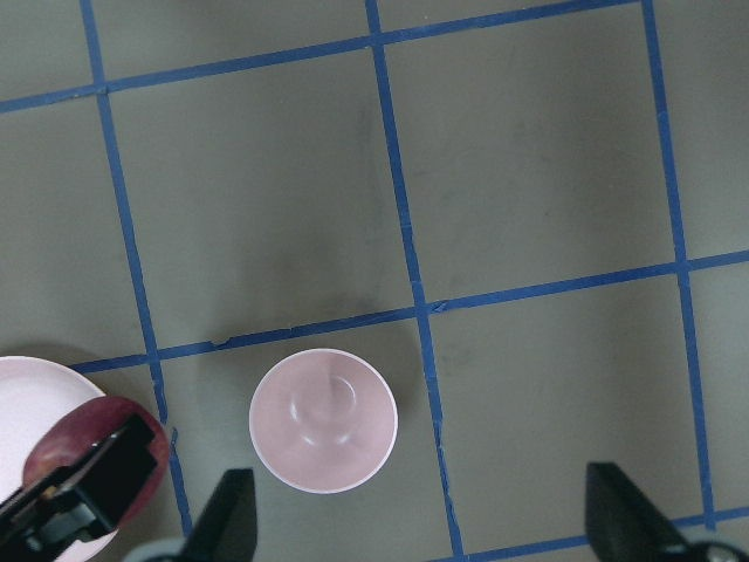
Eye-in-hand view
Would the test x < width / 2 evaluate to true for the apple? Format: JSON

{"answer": "yes"}

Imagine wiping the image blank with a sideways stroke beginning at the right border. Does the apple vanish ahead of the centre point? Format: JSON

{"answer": "no"}

